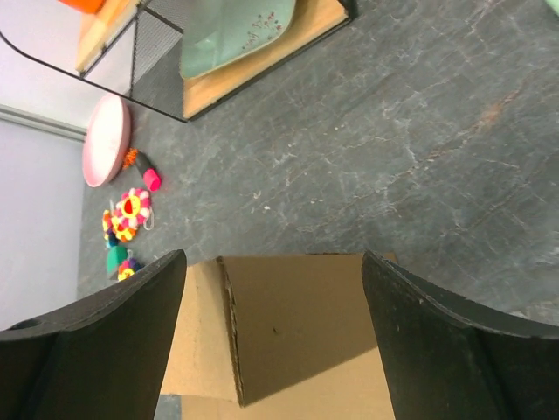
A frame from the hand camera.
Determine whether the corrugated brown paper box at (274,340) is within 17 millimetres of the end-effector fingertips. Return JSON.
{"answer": false}

